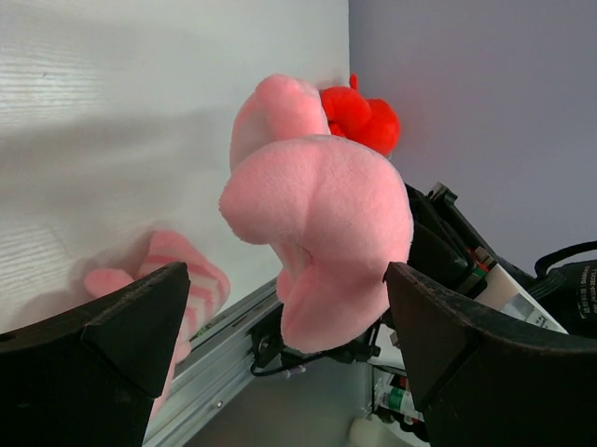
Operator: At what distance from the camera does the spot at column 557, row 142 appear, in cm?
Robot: 59.2 cm
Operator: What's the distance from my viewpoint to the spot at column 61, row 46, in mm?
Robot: 272 mm
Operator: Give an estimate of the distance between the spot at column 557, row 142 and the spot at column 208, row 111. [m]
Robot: 0.556 m
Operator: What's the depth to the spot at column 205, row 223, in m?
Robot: 0.420 m
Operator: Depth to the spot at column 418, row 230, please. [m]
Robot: 0.215 m
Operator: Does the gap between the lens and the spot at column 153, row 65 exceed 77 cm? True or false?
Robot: False
